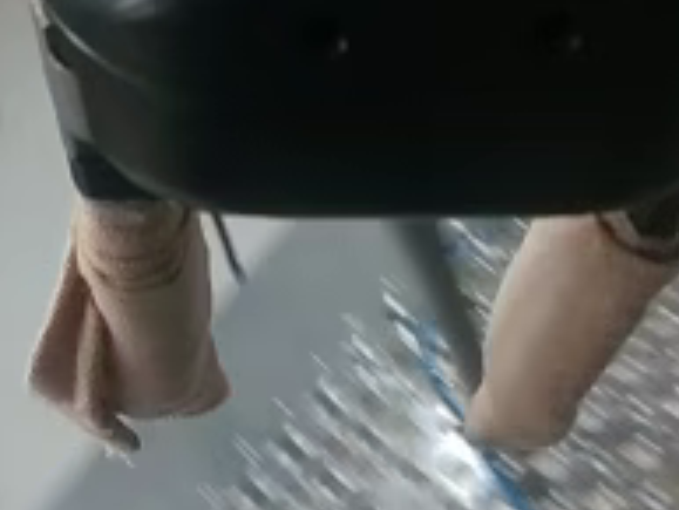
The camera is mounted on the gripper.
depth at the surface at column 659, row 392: 13.6 inches.
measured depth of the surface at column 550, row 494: 13.3 inches.
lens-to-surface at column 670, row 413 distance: 13.4 inches.
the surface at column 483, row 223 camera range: 15.4 inches.
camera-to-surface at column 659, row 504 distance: 12.9 inches.
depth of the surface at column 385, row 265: 15.4 inches.
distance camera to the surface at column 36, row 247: 51.0 inches.
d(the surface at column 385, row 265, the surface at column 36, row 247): 38.7 inches.
